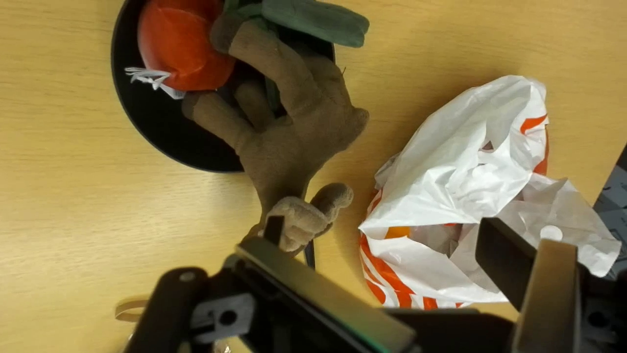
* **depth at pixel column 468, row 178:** 14.1 inches.
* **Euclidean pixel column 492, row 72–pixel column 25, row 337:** 25.0 inches.
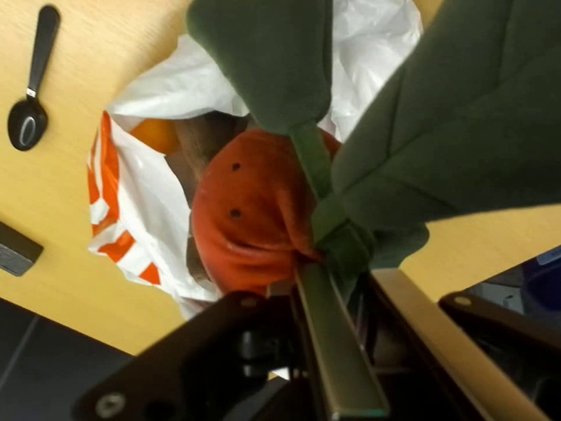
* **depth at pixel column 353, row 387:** 3.1 inches.
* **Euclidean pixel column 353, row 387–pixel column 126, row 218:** 11.2 inches.
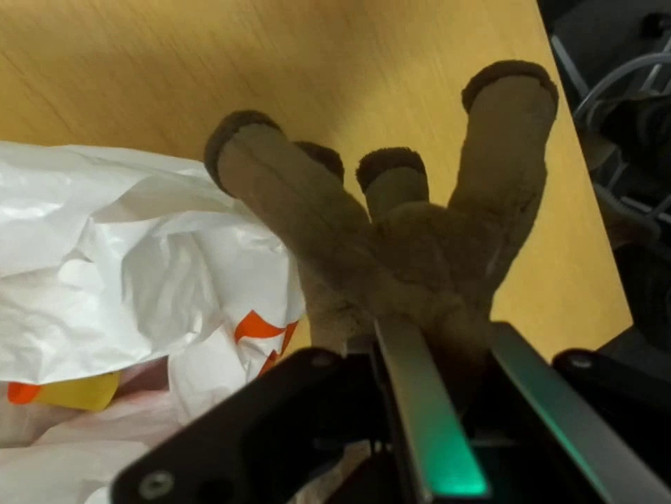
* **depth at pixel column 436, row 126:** 14.4 inches.
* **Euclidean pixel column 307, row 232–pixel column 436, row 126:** 10.1 inches.
